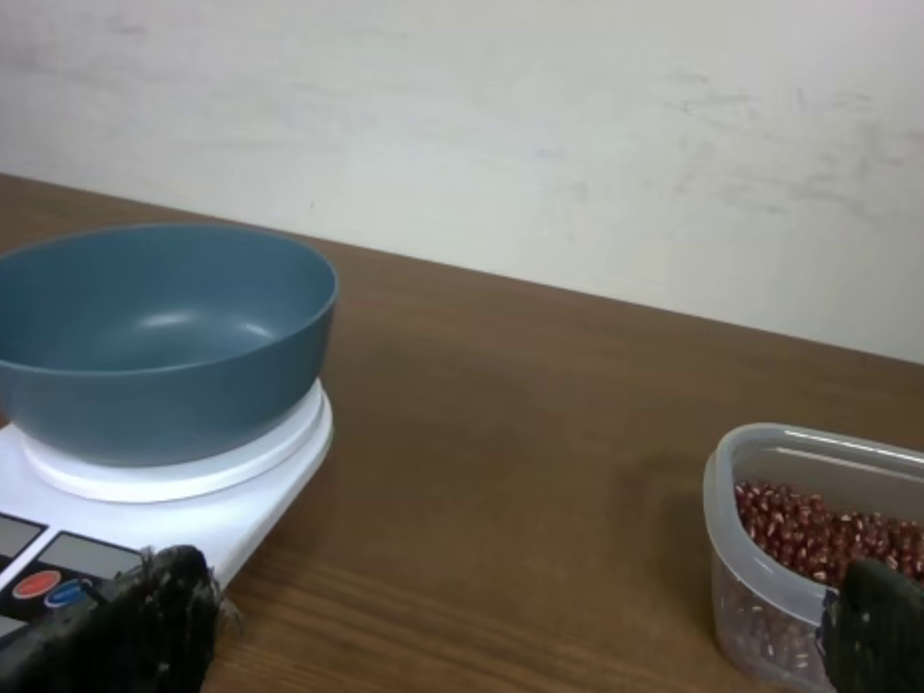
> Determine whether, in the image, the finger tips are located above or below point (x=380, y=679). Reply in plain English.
The finger tips appear above point (x=380, y=679) in the image.
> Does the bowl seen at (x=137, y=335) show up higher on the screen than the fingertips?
Yes.
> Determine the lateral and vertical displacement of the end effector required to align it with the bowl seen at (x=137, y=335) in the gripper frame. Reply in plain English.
To line the gripper up with the bowl seen at (x=137, y=335) in its own frame, it should move 9.1 inches left and 3.1 inches down.
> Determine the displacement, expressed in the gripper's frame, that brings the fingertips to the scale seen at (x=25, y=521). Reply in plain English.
Move the gripper 8.7 inches left, 4.5 inches down and 5.9 inches forward.
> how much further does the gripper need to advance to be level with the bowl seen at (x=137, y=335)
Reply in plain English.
10.7 inches along the approach axis.
